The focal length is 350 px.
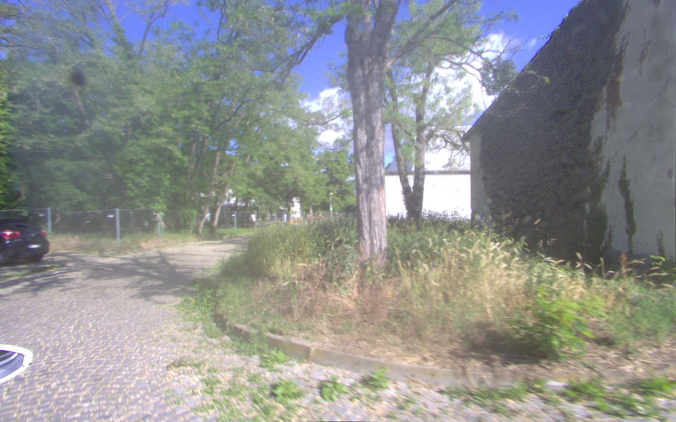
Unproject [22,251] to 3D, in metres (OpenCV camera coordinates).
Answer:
(-10.58, 1.09, 11.57)

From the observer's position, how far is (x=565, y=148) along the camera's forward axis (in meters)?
7.69

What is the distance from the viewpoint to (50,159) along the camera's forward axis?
37760 millimetres

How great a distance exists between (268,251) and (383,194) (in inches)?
130

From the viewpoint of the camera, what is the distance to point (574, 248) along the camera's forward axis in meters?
7.67

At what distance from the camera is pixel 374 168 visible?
5.07 metres

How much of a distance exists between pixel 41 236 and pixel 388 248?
43.4ft

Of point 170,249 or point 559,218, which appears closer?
point 559,218

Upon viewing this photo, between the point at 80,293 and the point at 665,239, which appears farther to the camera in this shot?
the point at 80,293

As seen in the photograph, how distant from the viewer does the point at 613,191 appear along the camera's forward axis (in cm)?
654

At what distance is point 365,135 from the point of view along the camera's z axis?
5055 mm

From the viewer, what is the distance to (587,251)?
7334 millimetres

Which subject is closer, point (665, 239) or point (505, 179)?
point (665, 239)

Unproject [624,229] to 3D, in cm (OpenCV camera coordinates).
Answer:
(519, 20, 627)

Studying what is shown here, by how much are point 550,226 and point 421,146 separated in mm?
6641

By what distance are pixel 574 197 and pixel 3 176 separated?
35.5m

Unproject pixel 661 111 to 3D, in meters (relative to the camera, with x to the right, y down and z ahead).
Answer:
(5.11, -1.62, 5.47)

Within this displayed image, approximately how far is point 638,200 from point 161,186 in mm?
21217

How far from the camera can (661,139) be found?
18.0 feet

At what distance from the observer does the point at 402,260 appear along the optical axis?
199 inches

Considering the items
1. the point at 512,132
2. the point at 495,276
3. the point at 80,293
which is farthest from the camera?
the point at 512,132

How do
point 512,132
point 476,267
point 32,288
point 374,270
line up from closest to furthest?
point 476,267
point 374,270
point 32,288
point 512,132

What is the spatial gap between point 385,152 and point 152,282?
6.75 metres
